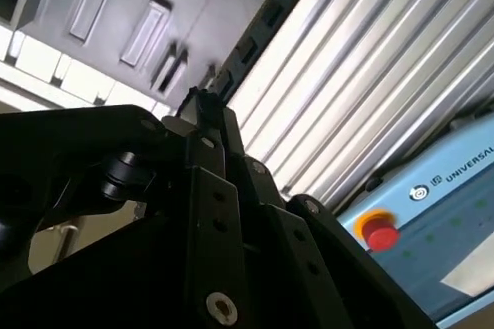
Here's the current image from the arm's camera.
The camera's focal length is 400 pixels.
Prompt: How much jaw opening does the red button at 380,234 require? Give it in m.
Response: roughly 0.027 m

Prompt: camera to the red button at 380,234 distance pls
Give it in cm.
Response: I'd estimate 34.4 cm.

